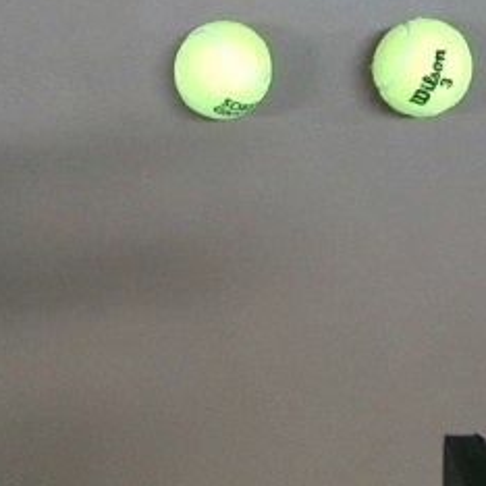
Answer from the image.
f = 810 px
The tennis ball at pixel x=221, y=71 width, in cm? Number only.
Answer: 6.5
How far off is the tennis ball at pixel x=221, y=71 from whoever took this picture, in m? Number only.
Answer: 0.532
